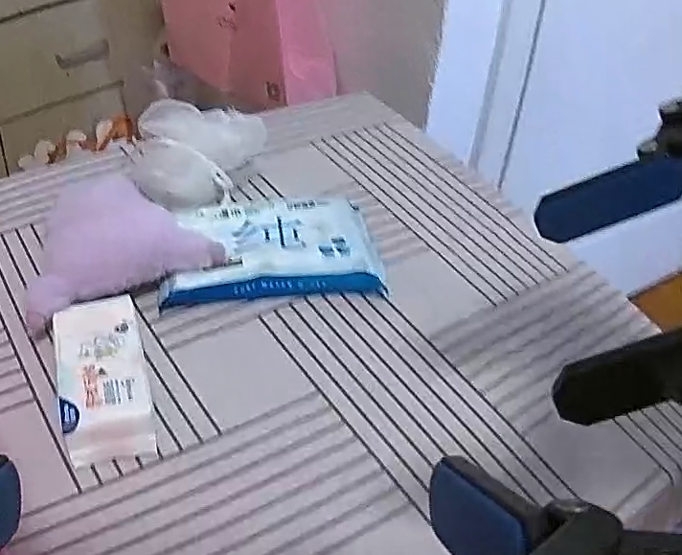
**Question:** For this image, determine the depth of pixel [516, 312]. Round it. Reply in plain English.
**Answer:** I'd say 16 inches.

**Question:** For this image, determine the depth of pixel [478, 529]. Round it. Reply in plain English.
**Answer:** I'd say 5 inches.

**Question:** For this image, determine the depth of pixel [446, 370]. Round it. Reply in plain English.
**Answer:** I'd say 15 inches.

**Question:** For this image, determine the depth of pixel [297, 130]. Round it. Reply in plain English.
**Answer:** I'd say 21 inches.

